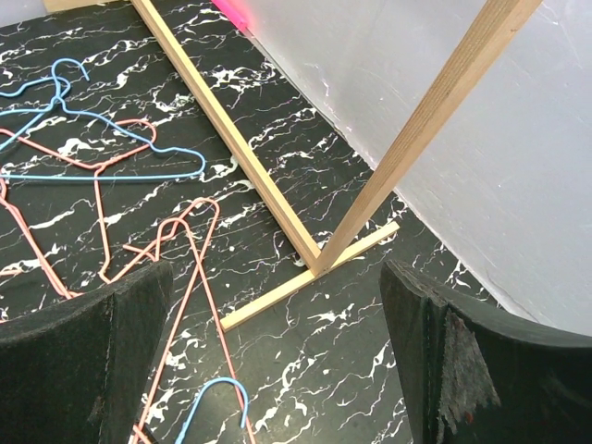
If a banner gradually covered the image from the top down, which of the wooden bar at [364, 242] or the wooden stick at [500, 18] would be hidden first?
the wooden stick
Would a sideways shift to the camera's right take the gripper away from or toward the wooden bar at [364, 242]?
toward
